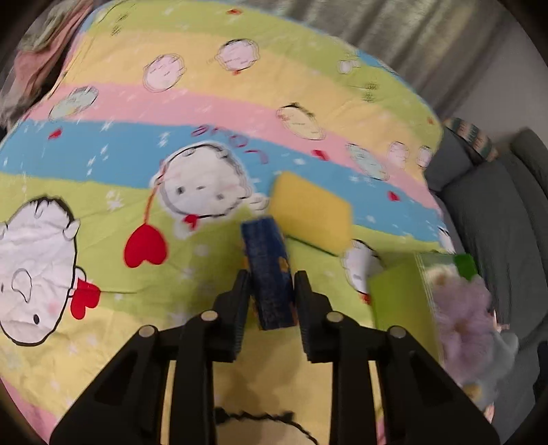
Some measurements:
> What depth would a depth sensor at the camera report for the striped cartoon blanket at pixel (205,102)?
~292 millimetres
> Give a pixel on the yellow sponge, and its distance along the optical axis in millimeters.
(310,213), 199 millimetres
